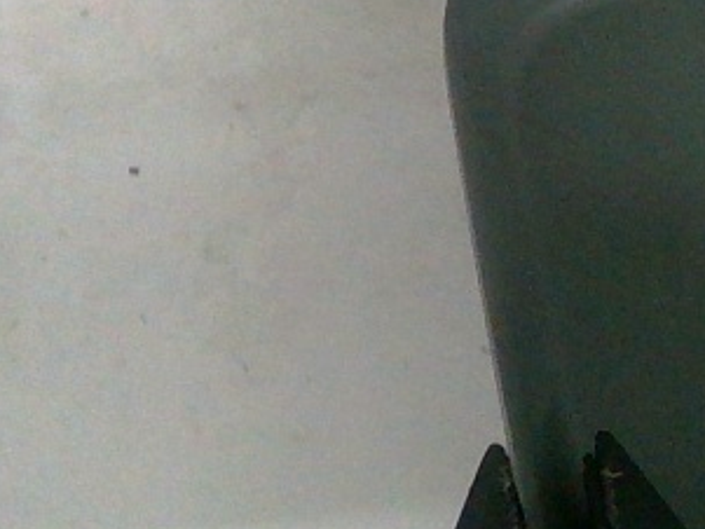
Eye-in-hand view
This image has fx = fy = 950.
1. Quick check: how far is pixel column 586, row 15 from the shelf at column 52, row 268 in millimetres? No need to be exact. Number only.
161
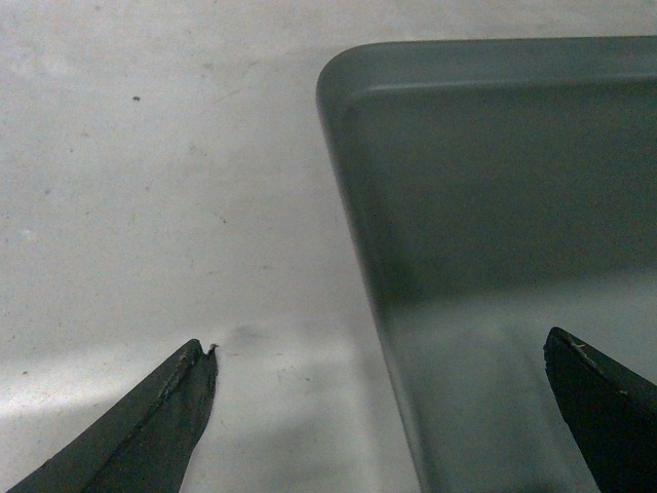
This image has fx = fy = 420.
2. Quick check: how far is pixel column 45, row 91 from the bare shelf at column 155, row 185 in millimetres? No need to be exact. Number only.
63
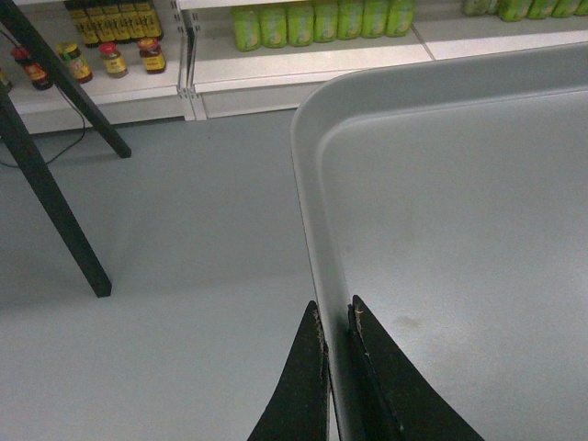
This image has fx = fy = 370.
3. Quick check: how far is the silver tray at column 459, row 239 from pixel column 438, row 119 in millimetres? No need to be exact. Number only.
55
